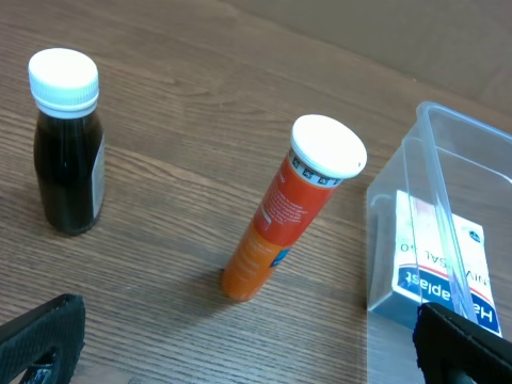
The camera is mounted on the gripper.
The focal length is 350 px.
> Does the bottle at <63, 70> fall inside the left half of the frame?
yes
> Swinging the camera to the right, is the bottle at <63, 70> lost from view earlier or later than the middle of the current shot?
earlier
